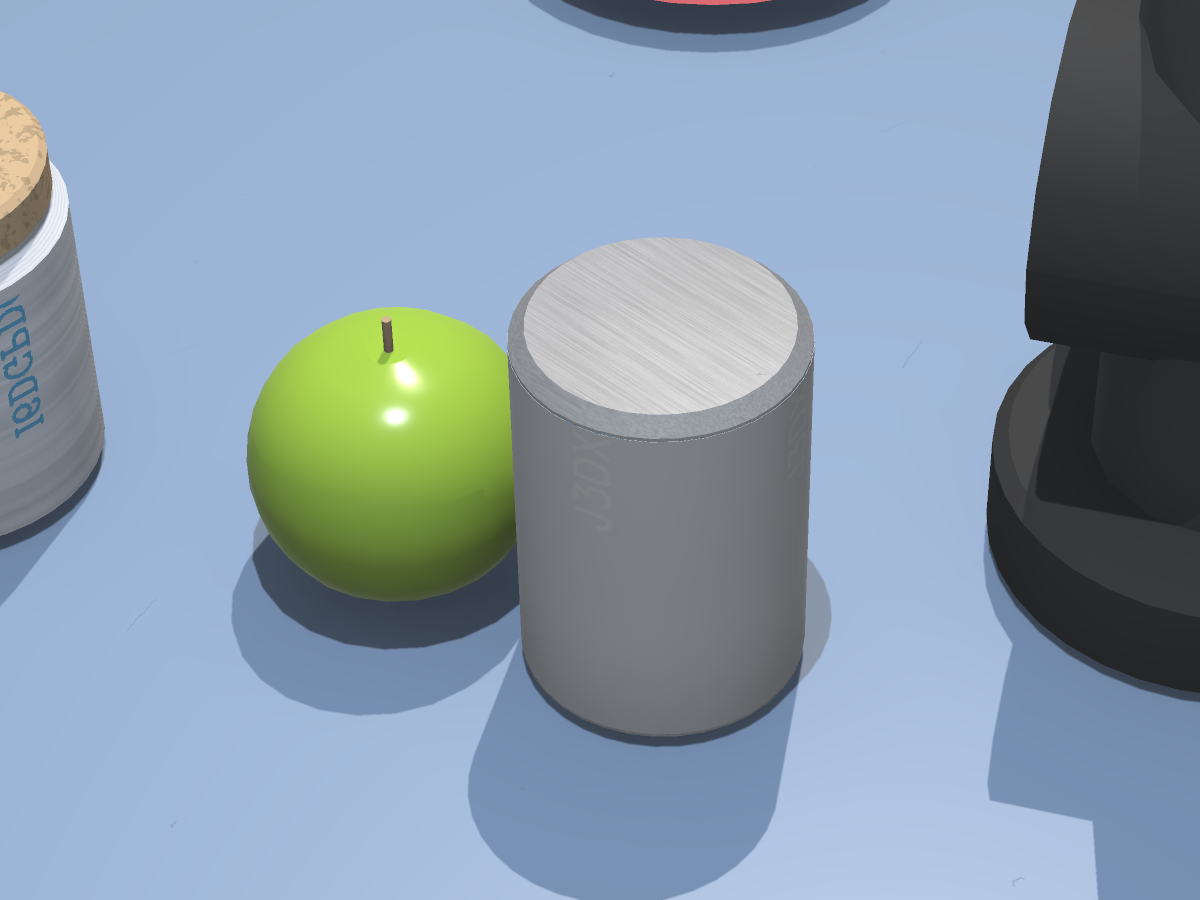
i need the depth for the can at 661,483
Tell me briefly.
That's 78.1 centimeters.
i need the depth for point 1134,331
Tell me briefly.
That's 80.0 centimeters.
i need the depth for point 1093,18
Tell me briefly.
That's 78.7 centimeters.
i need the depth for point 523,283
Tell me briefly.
That's 98.1 centimeters.
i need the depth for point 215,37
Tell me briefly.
That's 107.6 centimeters.
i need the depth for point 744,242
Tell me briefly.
That's 99.3 centimeters.
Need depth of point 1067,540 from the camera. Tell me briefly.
I'd say 84.6 centimeters.
